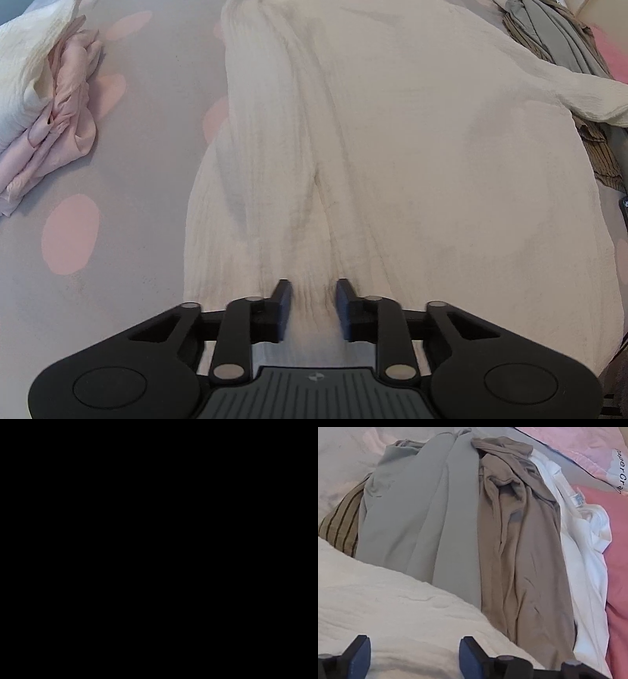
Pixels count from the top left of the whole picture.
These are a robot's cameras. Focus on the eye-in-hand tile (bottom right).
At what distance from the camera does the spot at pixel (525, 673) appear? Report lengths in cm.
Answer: 8.6
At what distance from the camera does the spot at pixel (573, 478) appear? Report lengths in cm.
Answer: 69.5
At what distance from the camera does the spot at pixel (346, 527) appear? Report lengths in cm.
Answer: 32.2
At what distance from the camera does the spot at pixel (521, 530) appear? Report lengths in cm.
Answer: 32.9
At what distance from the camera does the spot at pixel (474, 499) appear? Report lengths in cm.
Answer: 33.2
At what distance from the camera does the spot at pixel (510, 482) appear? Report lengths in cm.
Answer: 34.3
